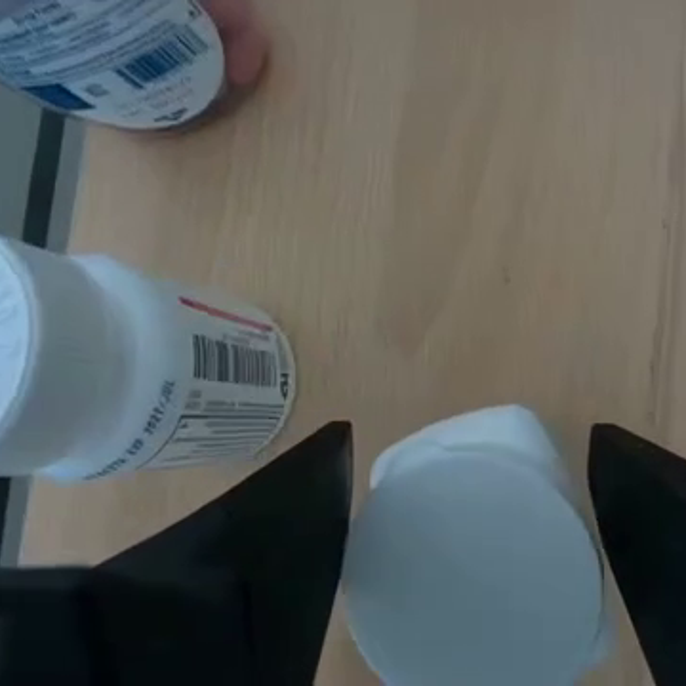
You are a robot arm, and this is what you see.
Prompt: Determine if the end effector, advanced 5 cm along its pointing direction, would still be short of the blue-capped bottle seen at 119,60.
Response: Yes.

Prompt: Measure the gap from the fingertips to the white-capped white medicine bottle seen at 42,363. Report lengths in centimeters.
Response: 7.5 cm.

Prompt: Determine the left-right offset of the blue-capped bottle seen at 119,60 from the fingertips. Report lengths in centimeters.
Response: 9.3 cm to the left.

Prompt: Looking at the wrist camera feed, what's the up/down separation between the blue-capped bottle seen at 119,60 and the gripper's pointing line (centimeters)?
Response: 7.2 cm up.

